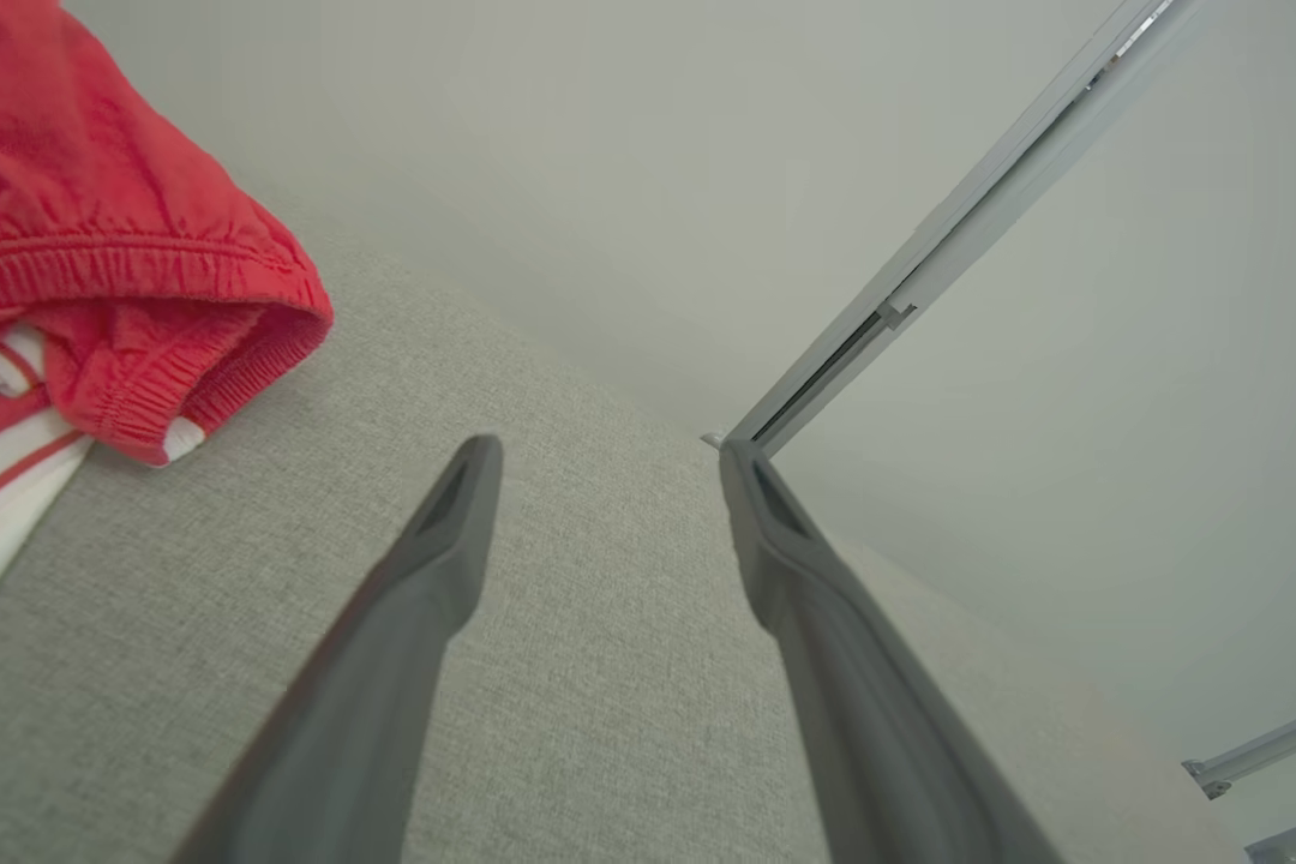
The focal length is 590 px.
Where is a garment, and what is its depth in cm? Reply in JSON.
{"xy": [59, 220], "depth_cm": 14.5}
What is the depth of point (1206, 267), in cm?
59.9
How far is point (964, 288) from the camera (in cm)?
64.3
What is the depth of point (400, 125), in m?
0.608
